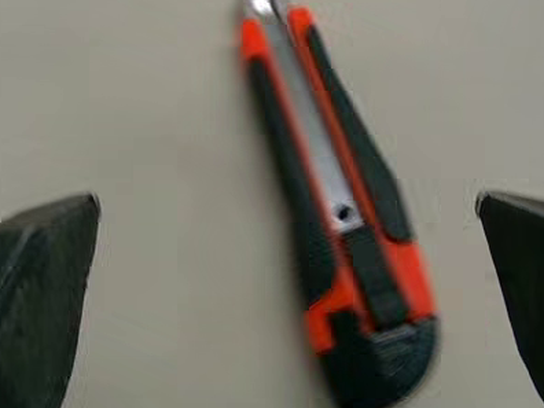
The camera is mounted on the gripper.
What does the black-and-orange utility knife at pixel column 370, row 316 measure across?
3.4 cm
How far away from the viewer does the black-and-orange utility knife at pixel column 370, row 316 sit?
15.4 cm
